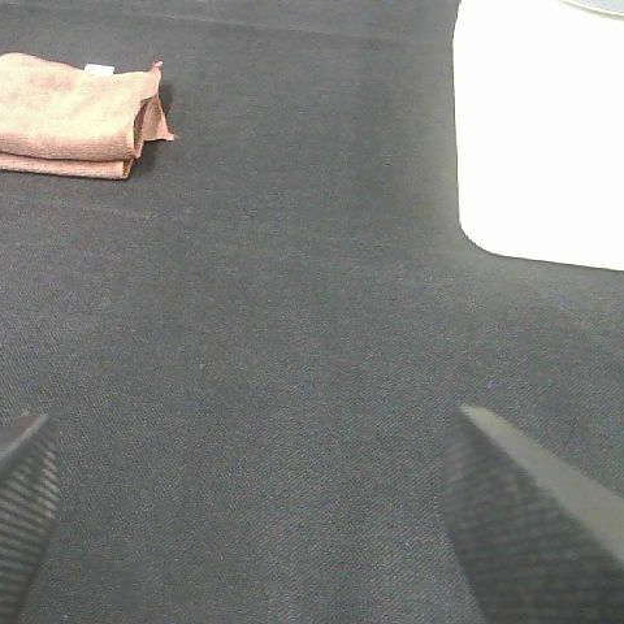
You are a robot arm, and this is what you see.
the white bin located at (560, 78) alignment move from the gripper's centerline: 17.1 cm right / 5.3 cm up.
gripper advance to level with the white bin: 26.0 cm.
